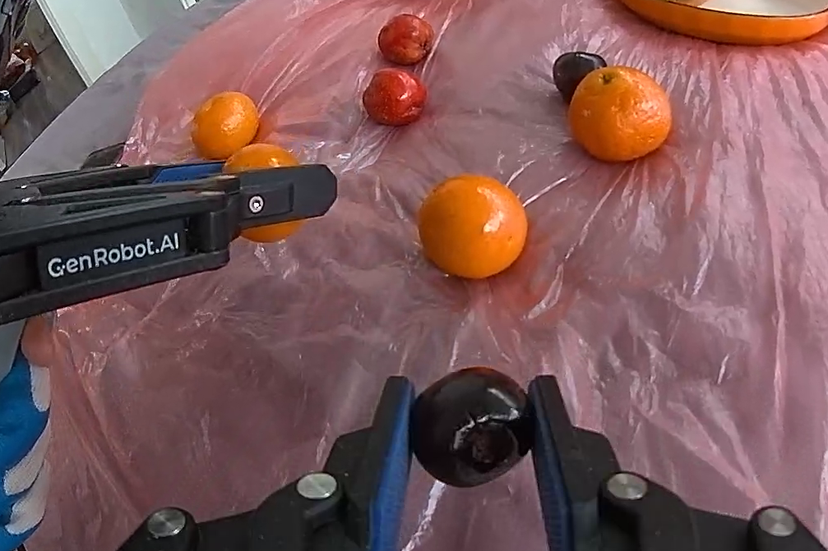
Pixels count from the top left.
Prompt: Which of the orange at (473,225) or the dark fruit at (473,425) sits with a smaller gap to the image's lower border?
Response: the dark fruit

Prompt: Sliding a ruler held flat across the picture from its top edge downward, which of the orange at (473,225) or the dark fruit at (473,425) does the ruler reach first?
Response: the orange

